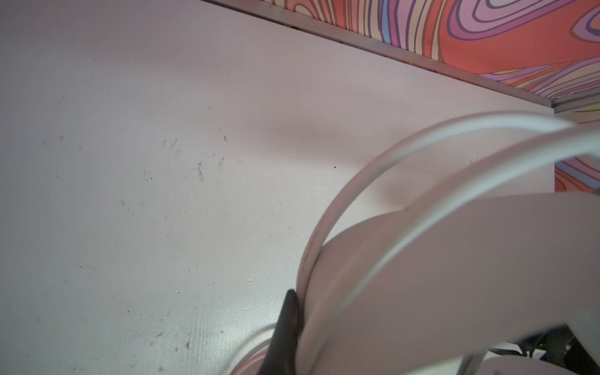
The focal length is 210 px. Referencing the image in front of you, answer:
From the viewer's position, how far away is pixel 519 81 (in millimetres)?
483

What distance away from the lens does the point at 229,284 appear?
10.79 inches

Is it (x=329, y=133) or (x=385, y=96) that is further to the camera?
(x=385, y=96)

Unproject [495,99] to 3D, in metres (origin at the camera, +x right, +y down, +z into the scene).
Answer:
(0.420, -0.172, 0.454)

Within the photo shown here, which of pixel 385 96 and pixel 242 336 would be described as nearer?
pixel 242 336

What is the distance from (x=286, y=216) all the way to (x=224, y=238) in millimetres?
86

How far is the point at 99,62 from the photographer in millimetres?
236

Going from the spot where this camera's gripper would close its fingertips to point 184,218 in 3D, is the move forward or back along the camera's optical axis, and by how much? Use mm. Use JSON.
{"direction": "forward", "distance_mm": 165}

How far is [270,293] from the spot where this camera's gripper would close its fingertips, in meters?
0.221

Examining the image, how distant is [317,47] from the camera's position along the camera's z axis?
1.059 ft

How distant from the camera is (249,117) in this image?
0.942ft

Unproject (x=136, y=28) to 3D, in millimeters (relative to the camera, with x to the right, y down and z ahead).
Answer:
(-196, -172, 248)

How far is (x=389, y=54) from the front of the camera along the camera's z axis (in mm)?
384

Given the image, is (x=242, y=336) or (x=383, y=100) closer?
(x=242, y=336)

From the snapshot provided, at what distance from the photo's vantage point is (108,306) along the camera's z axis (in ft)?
0.767

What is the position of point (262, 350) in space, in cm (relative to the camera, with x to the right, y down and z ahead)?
(-5.2, 21.1, 28.6)

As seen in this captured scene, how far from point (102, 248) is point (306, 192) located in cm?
24.8

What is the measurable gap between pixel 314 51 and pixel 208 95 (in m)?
0.171

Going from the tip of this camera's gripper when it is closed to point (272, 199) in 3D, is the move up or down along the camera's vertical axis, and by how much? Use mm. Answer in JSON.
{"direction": "up", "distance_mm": 32}

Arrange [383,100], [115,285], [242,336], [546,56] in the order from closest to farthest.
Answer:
[115,285] < [242,336] < [383,100] < [546,56]

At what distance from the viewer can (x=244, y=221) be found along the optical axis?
0.925ft

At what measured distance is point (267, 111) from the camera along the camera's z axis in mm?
296

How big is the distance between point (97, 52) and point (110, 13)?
0.152 ft

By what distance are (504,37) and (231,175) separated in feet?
1.676

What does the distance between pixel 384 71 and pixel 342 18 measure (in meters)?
0.107

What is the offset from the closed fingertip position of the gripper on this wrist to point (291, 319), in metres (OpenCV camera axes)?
(-0.003, -0.006, -0.020)

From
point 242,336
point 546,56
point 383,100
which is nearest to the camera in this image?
point 242,336
